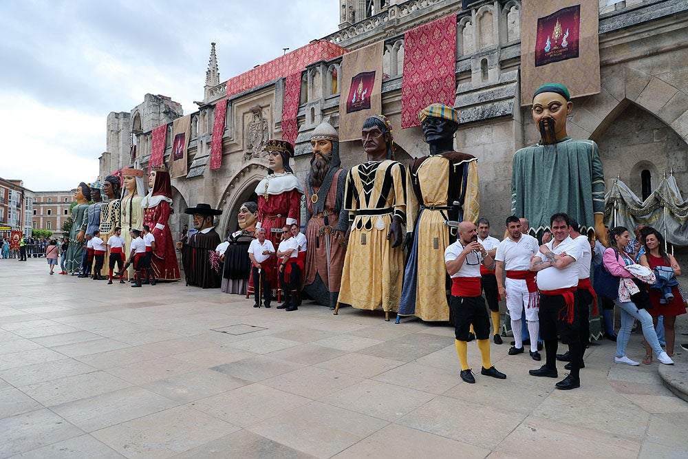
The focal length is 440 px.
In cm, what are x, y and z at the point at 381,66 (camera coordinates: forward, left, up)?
(786, -67, 290)

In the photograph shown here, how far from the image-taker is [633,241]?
198 inches

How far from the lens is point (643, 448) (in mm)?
2258

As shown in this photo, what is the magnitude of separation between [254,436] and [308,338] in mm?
2358

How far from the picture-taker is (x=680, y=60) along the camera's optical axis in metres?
5.27

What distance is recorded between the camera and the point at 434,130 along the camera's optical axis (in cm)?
583

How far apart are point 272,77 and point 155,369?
32.7 ft

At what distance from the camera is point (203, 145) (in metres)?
12.1

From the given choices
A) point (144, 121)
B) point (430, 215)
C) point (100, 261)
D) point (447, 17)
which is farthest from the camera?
point (144, 121)

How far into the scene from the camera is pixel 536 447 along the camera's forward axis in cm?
227

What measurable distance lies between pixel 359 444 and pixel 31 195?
92869mm

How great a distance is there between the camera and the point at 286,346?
4.40 m

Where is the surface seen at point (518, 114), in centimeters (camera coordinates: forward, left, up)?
(615, -242, 160)

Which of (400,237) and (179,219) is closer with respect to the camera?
(400,237)

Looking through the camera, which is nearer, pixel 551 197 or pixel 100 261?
pixel 551 197

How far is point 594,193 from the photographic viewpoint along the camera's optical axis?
4652 millimetres

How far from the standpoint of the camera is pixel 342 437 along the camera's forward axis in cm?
239

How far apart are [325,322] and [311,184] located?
7.99 feet

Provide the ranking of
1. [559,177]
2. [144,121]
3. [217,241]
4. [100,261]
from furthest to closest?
[144,121] → [100,261] → [217,241] → [559,177]

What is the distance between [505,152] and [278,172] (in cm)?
404

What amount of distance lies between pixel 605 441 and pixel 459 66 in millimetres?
5815

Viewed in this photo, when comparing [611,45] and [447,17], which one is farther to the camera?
[447,17]

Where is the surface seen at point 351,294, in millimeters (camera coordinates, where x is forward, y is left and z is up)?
(6441, -105, -951)
